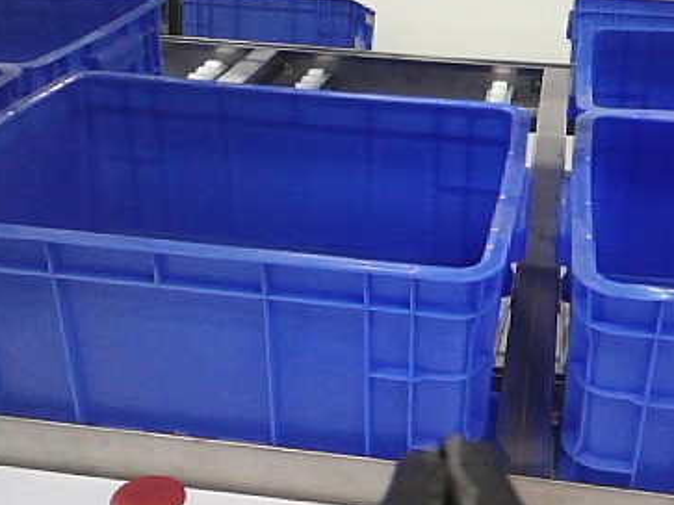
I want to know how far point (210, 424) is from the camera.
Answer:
The depth is 63.6 centimeters.
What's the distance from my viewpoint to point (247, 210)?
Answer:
Point (247, 210) sits about 89.2 centimeters away.
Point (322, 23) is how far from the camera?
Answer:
Estimated at 218.5 centimeters.
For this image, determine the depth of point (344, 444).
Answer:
It's about 61.5 centimeters away.
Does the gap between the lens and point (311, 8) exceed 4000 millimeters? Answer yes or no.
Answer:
No.
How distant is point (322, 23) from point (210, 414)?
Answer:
It's about 168.5 centimeters.
